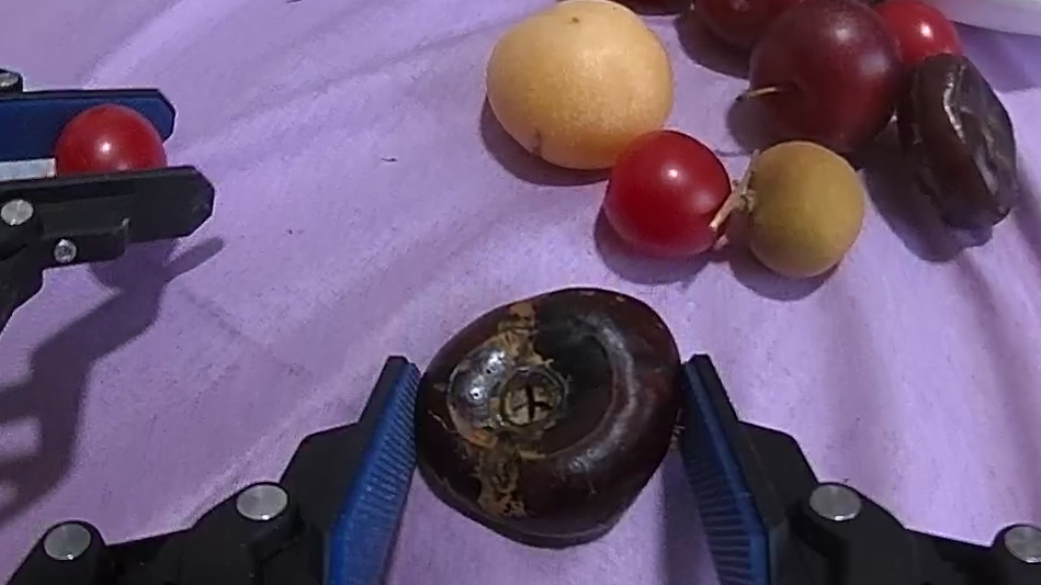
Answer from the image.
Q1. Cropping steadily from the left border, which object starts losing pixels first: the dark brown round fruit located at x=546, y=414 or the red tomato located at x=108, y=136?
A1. The red tomato

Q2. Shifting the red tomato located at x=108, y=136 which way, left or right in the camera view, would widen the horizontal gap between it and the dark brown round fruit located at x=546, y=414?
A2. Left

